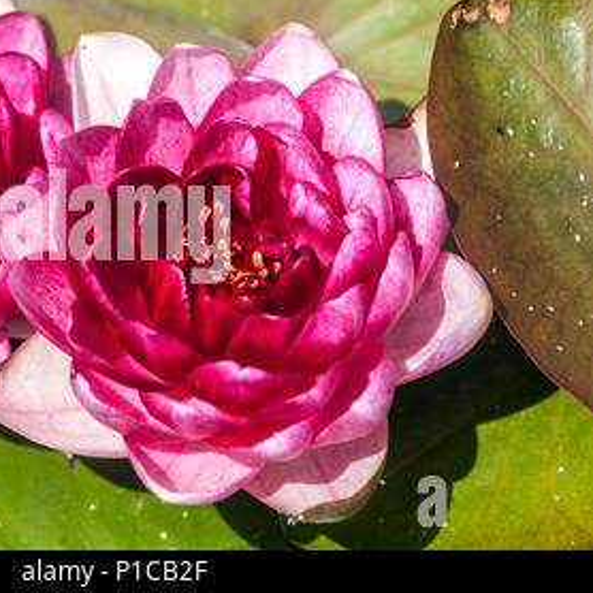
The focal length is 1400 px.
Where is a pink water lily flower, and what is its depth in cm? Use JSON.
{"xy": [274, 301], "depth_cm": 32.0}
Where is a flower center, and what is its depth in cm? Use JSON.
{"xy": [244, 267], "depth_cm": 32.9}
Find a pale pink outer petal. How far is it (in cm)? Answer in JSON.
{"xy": [45, 402], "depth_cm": 32.4}
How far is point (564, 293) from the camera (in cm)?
33.0
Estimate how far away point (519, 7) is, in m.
0.33
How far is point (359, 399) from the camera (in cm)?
30.0
